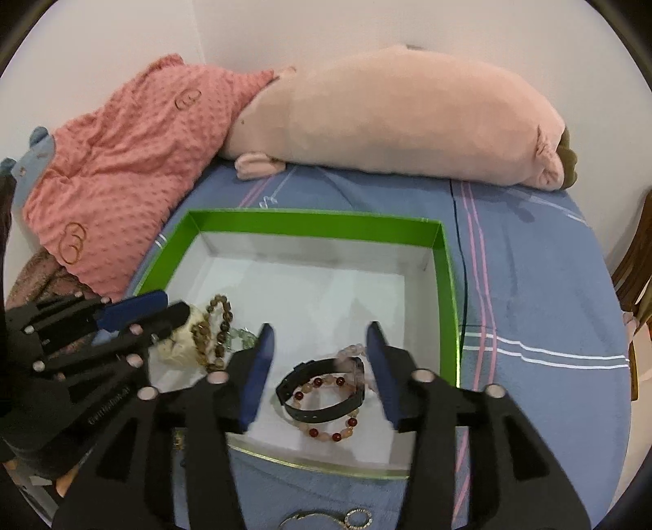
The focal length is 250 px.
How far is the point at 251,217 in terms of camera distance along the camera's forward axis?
0.249 meters

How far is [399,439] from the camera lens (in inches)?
6.38

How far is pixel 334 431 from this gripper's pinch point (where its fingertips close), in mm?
107

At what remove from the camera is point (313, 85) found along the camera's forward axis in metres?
0.335

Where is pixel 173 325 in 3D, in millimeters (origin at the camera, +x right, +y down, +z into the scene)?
(-94, 37, 136)

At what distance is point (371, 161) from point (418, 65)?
0.182 m

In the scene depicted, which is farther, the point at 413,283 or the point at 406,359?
the point at 413,283

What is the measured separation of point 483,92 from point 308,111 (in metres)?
0.276

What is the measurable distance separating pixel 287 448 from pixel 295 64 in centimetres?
65.6

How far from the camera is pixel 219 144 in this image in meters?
0.402

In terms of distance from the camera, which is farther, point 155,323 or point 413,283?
point 413,283

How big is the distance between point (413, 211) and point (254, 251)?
217 millimetres

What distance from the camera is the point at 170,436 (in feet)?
0.184

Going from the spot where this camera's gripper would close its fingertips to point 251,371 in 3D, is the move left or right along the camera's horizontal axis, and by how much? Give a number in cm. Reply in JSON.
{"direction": "left", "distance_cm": 2.6}

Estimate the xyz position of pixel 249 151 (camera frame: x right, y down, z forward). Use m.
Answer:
(-0.132, -0.211, 0.410)

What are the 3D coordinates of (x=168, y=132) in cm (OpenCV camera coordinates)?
(-27.3, -24.0, 33.9)

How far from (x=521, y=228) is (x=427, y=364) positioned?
0.274 meters

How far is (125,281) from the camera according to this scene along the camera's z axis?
0.902 ft

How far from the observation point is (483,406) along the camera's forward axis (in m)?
0.059

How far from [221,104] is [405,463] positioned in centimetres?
58.4

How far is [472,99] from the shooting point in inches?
9.84

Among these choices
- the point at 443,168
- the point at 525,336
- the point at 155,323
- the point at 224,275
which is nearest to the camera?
the point at 155,323

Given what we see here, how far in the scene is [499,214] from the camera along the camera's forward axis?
12.32 inches

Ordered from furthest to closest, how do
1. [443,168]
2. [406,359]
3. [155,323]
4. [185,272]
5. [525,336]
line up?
[443,168], [185,272], [525,336], [155,323], [406,359]

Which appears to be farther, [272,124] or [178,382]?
[272,124]

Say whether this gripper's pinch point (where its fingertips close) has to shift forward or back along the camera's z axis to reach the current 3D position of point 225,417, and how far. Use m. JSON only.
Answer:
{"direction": "back", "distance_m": 0.068}

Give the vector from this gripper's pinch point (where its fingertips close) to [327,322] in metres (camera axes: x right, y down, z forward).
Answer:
(0.003, 0.017, 0.109)
